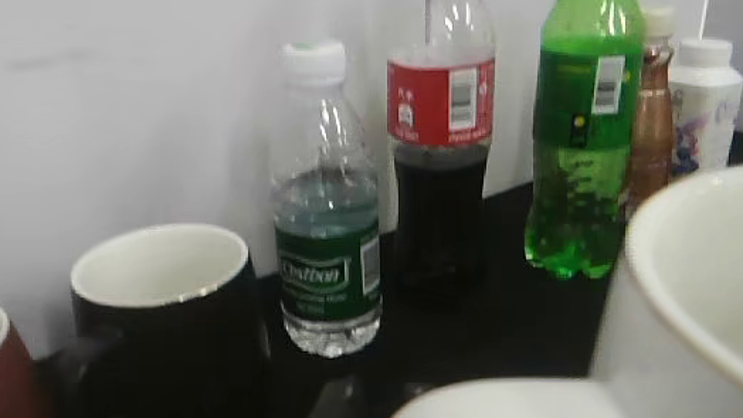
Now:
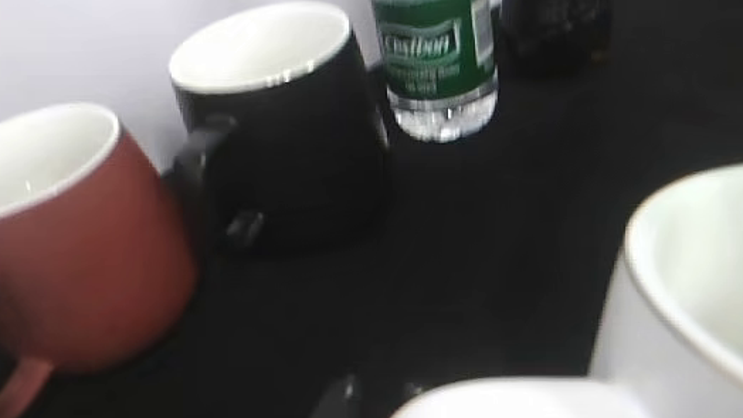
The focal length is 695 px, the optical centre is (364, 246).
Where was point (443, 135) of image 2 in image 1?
[327, 351]
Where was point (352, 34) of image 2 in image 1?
[249, 262]
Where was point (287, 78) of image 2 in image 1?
[181, 299]
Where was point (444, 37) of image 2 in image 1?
[334, 270]
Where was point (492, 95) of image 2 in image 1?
[376, 321]
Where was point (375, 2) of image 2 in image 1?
[277, 229]
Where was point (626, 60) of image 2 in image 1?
[496, 303]
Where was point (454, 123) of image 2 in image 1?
[338, 343]
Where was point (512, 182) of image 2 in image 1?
[382, 411]
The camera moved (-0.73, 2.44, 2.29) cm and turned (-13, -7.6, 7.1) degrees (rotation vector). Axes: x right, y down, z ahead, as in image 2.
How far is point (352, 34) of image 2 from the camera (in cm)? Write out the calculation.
Same point in image 1: (249, 262)
Lens distortion: small
Corrected for the turn = (249, 262) rotated by (13, 7.6, -7.1) degrees = (334, 112)
Disparity in y = 112 - 34 = 78 px
Pixels from centre = 112 - 246 = -134 px
Depth = (focal length × move down - pixels from centre × move ahead) / disparity = (695 × 2.44 - (-134) × 2.29) / 78 = (1695.8 - (-306.86)) / 78 = 2002.66 / 78 = 25.7 cm
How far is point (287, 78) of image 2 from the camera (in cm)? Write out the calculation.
Same point in image 1: (181, 299)
Lens distortion: small
Corrected for the turn = (181, 299) rotated by (13, 7.6, -7.1) degrees = (274, 158)
Disparity in y = 158 - 78 = 80 px
Pixels from centre = 158 - 246 = -88 px
Depth = (focal length × move down - pixels from centre × move ahead) / disparity = (695 × 2.44 - (-88) × 2.29) / 80 = (1695.8 - (-201.52)) / 80 = 1897.32 / 80 = 23.7 cm
